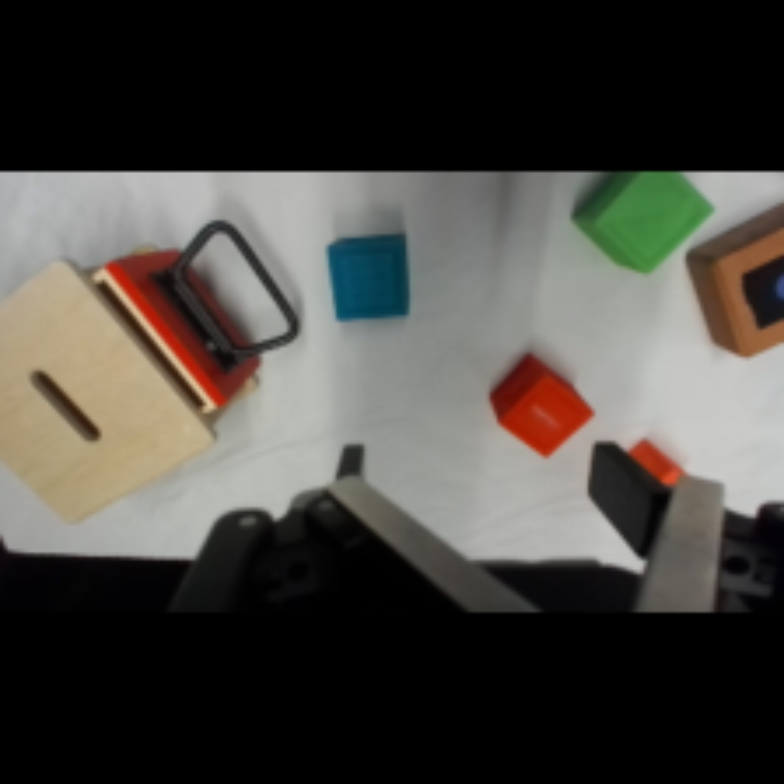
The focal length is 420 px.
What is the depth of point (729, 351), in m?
0.343
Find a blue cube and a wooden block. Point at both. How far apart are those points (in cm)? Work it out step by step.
Blue cube: at (369, 278), depth ~ 31.1 cm
Wooden block: at (743, 281), depth ~ 30.6 cm
Offset in the image plane ~ 27.1 cm
Depth offset = 31.1 - 30.6 = 0.5 cm
Total distance = sqrt(offset in the image plane**2 + depth offset**2) = sqrt(27.1**2 + 0.5**2) = 27.1 cm
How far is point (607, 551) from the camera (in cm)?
45.7
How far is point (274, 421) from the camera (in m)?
0.414
